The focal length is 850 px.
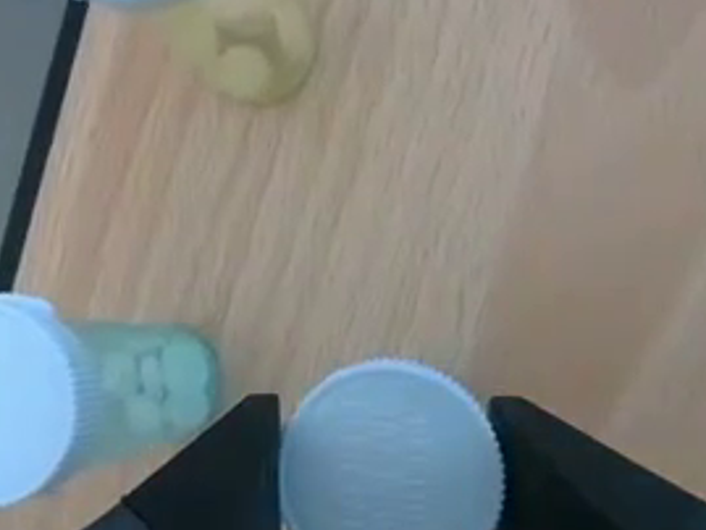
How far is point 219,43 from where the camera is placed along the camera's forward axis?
135mm

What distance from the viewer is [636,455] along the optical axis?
5.80 inches

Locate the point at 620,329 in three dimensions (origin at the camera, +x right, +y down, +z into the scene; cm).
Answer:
(4.6, 1.1, 14.9)

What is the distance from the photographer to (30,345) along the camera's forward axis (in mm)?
101

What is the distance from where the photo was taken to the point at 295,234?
159mm

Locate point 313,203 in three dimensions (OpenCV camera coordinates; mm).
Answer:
(-8, -11, 159)

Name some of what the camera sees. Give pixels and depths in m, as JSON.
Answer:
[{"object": "green bottle", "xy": [27, 397], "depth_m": 0.100}]

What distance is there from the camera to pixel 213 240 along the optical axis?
6.35 inches

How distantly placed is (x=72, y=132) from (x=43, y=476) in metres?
0.088

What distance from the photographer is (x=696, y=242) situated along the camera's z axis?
0.148 m

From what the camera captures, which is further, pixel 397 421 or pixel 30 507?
pixel 30 507

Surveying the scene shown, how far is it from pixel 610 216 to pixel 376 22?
0.055 m

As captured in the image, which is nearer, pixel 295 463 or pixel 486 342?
pixel 295 463

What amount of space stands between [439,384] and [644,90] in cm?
7.8

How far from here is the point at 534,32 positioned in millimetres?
155

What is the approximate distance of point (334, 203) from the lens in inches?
6.23

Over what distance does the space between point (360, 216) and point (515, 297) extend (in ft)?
0.103
